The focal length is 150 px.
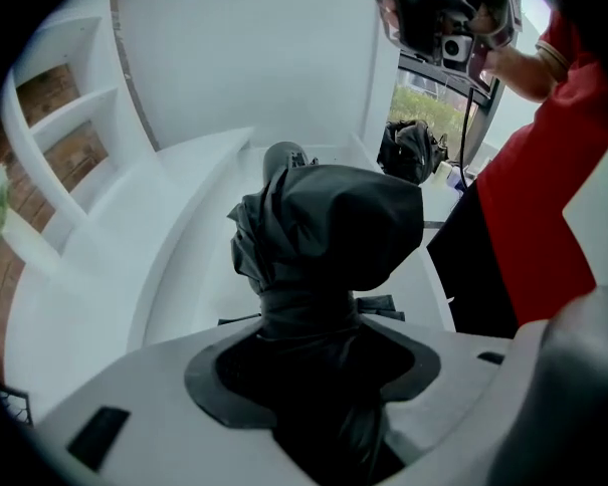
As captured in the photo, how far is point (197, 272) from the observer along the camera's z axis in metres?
0.215

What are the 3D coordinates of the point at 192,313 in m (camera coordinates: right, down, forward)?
(-0.174, 0.110, 0.195)

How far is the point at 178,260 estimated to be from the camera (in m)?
0.172

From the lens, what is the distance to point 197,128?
0.315 metres

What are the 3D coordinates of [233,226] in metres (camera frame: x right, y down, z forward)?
(-0.145, -0.034, 0.299)

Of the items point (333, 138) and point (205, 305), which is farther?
point (333, 138)

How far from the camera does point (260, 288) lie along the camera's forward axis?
9.9 cm

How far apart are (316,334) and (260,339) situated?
3.5 cm

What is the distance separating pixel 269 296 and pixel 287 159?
10.6 centimetres

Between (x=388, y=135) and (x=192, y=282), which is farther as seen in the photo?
(x=388, y=135)

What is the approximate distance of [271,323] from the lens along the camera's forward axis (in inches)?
3.56

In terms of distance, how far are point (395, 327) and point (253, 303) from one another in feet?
0.645

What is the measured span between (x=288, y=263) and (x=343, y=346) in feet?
0.209

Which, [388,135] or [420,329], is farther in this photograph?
[388,135]

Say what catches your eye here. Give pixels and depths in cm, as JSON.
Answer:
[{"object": "folded black fabric umbrella", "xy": [325, 239], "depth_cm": 8.3}, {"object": "open white drawer", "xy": [190, 229], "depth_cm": 19.6}]

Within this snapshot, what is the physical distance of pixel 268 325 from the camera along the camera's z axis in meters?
0.090

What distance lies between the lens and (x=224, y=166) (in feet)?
0.702

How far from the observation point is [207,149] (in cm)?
25.7
